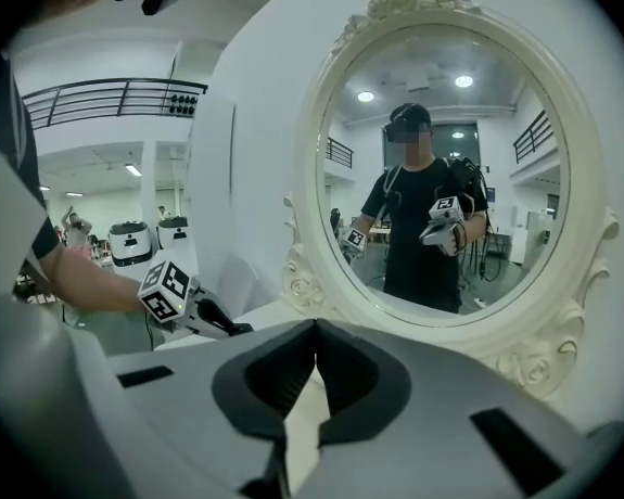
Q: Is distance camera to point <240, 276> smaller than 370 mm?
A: nope
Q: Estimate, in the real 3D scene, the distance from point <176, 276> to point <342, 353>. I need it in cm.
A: about 30.3 cm
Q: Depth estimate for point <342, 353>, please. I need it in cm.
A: about 7.4 cm
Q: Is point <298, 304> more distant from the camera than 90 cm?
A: nope
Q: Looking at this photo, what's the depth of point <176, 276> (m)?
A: about 0.241 m
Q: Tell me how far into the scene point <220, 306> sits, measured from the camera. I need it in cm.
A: about 34.0 cm
